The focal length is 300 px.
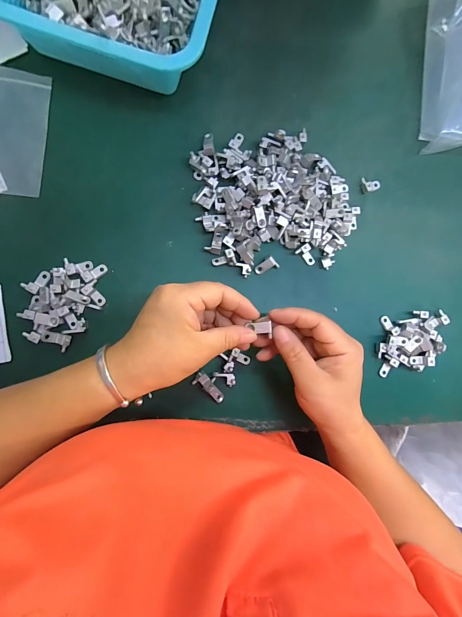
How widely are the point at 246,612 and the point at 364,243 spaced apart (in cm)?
32.9

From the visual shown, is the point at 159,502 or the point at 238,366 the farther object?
the point at 238,366

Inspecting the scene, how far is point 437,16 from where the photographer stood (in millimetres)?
346

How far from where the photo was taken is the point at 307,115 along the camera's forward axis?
13.33 inches

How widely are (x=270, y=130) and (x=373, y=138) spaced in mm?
125

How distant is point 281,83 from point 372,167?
0.140 m

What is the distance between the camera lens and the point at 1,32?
0.940ft

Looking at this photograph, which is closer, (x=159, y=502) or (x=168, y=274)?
(x=159, y=502)

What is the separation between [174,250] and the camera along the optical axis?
1.027 ft

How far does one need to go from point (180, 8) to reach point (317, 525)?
0.420 meters

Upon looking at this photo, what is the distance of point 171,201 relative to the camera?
31.4cm

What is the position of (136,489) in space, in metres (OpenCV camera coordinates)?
(-0.053, 0.100, 0.166)

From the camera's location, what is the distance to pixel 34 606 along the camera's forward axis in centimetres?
11.1

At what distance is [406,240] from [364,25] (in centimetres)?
26.8

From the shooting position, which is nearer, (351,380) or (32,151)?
(351,380)

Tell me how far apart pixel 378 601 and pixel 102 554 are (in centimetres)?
14.0

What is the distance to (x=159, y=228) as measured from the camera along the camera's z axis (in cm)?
31.1

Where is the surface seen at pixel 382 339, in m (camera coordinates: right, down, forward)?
(0.170, 0.035, 0.334)

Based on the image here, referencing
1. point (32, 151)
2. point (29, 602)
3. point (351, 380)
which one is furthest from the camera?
point (32, 151)

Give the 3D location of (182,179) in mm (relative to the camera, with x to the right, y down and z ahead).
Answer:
(-51, -136, 315)

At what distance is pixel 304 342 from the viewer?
279mm

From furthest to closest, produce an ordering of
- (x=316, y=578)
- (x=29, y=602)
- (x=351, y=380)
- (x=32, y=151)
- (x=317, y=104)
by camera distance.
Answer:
(x=317, y=104)
(x=32, y=151)
(x=351, y=380)
(x=316, y=578)
(x=29, y=602)

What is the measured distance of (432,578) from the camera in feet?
0.691
